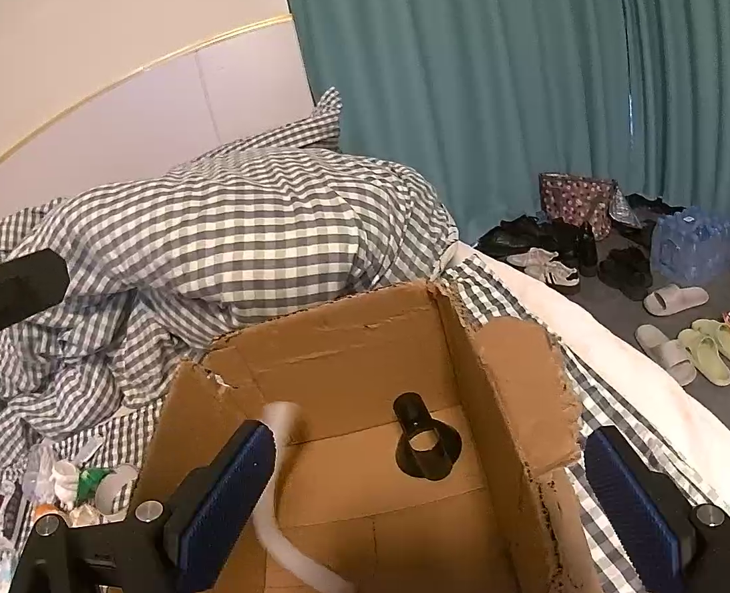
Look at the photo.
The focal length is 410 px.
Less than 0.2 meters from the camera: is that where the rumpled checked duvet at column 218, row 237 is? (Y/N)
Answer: N
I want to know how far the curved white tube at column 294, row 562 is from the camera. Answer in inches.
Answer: about 11.4 inches
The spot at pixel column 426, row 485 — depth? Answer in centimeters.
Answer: about 33.2 centimeters
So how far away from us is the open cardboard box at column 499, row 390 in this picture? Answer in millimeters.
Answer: about 207 millimeters
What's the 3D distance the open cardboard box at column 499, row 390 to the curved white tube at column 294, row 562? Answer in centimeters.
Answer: about 23.2 centimeters
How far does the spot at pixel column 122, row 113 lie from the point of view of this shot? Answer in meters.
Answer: about 1.107 meters
